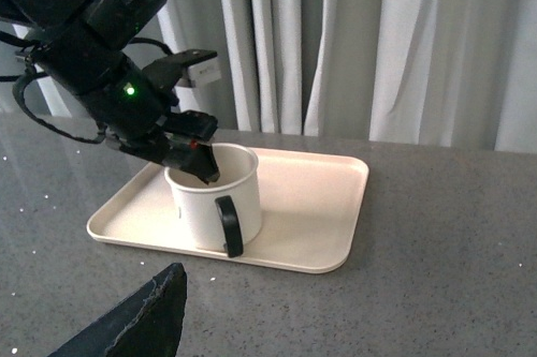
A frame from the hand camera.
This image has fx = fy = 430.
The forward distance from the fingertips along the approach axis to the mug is 263 mm.
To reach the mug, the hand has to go left.
